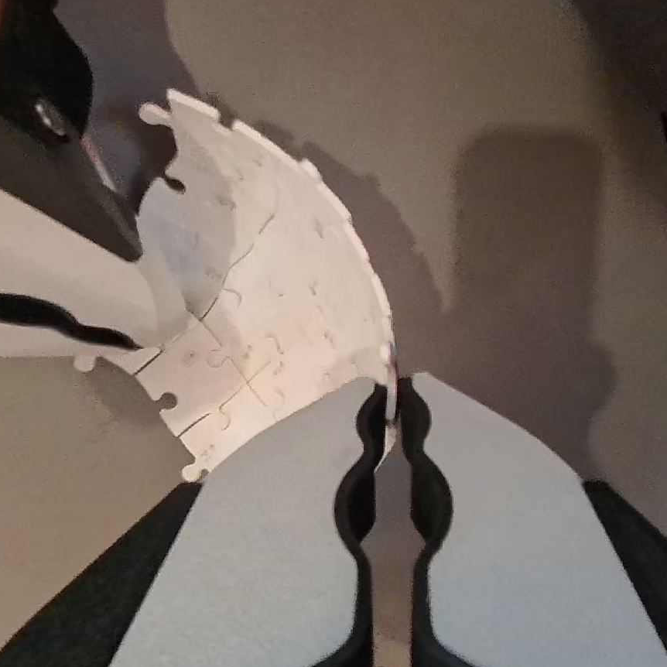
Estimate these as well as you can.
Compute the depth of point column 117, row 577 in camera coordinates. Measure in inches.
Around 3.1 inches.
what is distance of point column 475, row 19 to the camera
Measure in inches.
Around 8.1 inches.
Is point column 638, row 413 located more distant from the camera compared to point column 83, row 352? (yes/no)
Yes.
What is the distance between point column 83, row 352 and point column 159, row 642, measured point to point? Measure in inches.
Around 4.8 inches.
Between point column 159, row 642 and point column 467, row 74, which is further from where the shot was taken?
Point column 467, row 74.
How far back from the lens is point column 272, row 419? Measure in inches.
Around 7.7 inches.
